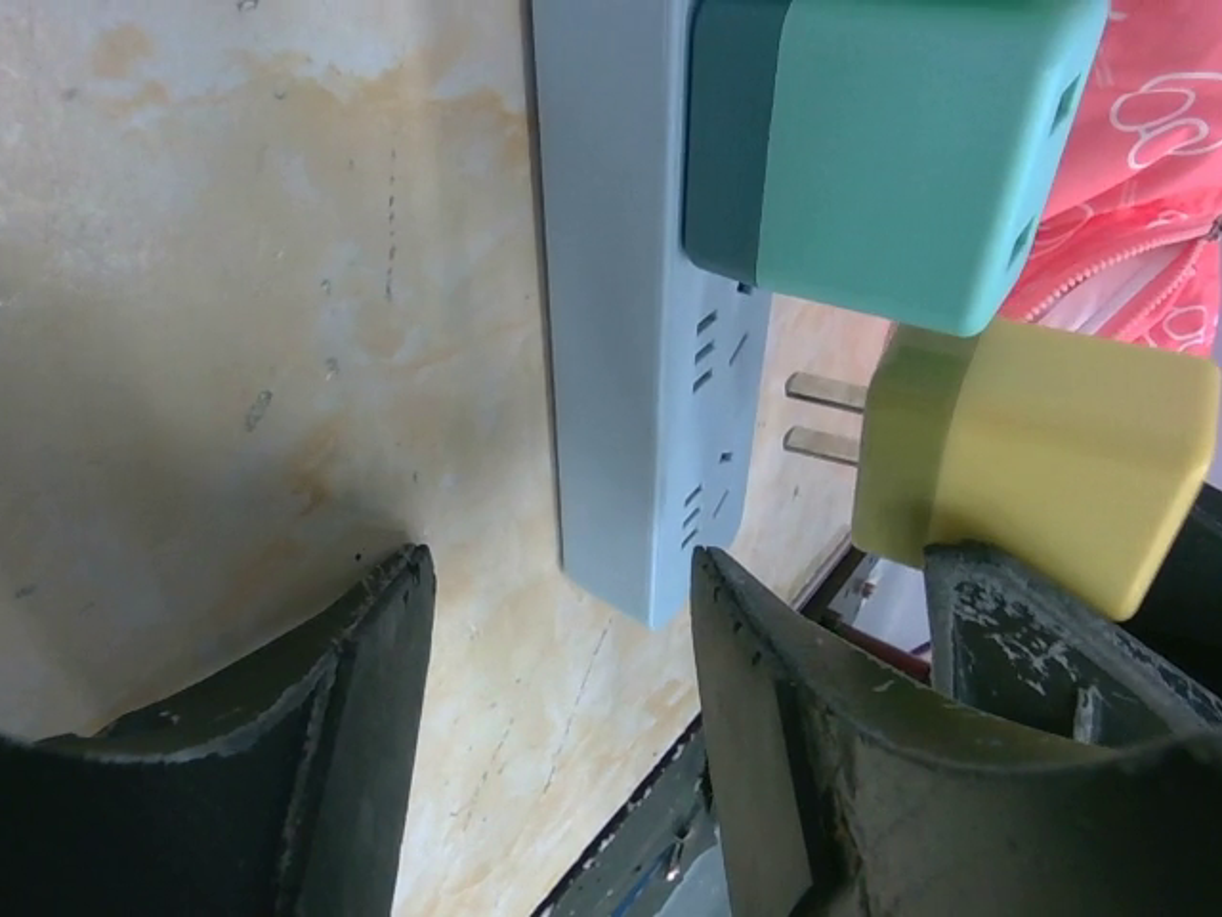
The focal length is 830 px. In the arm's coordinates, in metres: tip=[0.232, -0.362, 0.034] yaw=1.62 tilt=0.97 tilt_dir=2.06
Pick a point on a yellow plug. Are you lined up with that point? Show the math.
Yellow plug: pixel (1037, 428)
Spot straight below the gripper: (466, 523)
Gap right in the picture ≈ 0.027 m
Gap up in the picture ≈ 0.037 m
Picture right, in the arm's axes = (cos(yaw), sin(yaw)) = (cos(1.62), sin(1.62)) = (-0.049, 0.999)
Picture up, in the arm's axes = (-sin(yaw), cos(yaw)) = (-0.999, -0.049)
Move = gap right × picture right + gap up × picture up = 0.027 × (-0.049, 0.999) + 0.037 × (-0.999, -0.049) = (-0.038, 0.025) m
Goal = tip + move = (0.232, -0.362) + (-0.038, 0.025) = (0.194, -0.337) m
Length of the move = √((-0.038)² + 0.025²) = 0.045 m
Lined up (within 0.02 m)? 0.045 ≥ 0.02, so no
